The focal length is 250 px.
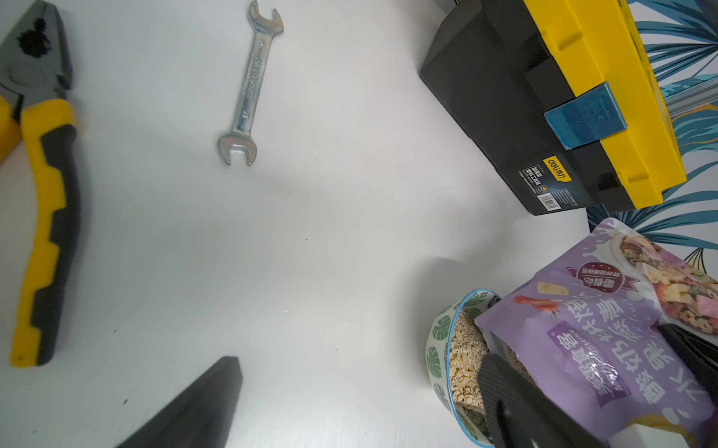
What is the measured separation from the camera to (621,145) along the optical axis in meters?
0.299

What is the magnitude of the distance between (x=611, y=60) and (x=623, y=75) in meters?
0.023

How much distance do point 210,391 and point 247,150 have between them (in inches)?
6.25

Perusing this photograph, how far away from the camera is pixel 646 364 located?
19.1cm

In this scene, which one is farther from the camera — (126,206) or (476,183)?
(476,183)

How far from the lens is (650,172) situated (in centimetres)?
31.8

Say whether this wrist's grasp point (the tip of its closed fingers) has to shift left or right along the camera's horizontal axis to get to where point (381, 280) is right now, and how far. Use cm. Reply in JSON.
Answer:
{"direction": "right", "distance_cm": 2.3}

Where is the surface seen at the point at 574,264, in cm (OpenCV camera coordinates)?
(21.6, 3.9, 25.1)

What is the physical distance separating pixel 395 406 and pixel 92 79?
316mm

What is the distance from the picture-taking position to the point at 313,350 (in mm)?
196

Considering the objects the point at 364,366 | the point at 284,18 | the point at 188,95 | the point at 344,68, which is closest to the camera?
the point at 188,95

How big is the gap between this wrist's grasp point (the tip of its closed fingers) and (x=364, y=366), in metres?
0.139

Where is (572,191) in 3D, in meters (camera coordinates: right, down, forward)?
(0.330, -0.046, 0.386)

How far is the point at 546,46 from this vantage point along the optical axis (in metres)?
0.251

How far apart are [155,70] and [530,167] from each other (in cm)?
45.6

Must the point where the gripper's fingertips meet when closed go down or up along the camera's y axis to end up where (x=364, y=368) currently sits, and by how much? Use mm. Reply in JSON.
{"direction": "down", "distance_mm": 68}

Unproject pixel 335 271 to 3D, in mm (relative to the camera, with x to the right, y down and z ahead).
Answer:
(-20, 40, 220)

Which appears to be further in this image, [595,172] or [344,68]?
[595,172]

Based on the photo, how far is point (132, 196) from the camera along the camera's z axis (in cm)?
15.2

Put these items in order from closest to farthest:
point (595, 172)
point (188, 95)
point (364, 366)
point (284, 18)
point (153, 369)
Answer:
point (153, 369)
point (188, 95)
point (364, 366)
point (284, 18)
point (595, 172)

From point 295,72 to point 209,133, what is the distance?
0.333 feet

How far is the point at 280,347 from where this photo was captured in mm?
183

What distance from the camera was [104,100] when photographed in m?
0.153

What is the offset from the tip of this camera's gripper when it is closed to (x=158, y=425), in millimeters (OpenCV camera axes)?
(-50, -3, -32)

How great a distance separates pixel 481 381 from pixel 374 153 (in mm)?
220

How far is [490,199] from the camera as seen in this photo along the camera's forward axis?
39.3 cm

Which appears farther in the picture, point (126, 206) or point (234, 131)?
point (234, 131)
